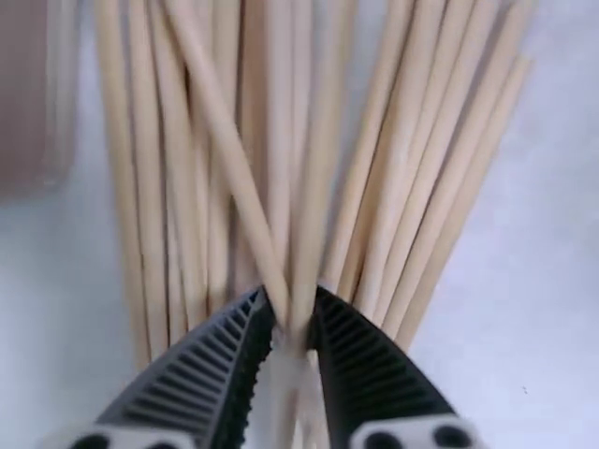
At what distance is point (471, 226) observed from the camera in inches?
4.89

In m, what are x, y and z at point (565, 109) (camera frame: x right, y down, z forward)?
(0.070, -0.028, 0.109)

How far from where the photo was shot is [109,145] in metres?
0.110

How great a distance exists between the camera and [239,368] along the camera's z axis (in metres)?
0.097

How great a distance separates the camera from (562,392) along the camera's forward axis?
16.0 centimetres

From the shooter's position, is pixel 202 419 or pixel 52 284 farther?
pixel 52 284

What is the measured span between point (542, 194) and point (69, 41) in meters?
0.128

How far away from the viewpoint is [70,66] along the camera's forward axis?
0.101 m

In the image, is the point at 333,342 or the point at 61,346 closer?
the point at 333,342

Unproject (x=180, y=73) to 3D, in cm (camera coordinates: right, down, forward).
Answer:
(-2.7, -3.6, 10.5)

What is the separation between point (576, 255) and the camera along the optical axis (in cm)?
13.0

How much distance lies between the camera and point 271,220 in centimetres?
11.8

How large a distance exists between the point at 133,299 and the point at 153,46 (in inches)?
2.89

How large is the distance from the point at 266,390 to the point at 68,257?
76 millimetres

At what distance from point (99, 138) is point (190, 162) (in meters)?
0.023

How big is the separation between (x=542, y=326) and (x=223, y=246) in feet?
0.360

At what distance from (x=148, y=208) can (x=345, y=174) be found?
5.5cm

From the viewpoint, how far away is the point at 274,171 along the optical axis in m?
0.112

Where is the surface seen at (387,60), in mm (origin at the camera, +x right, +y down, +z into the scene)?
(23, -38, 102)

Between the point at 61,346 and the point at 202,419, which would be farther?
the point at 61,346

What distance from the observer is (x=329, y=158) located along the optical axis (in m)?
0.113
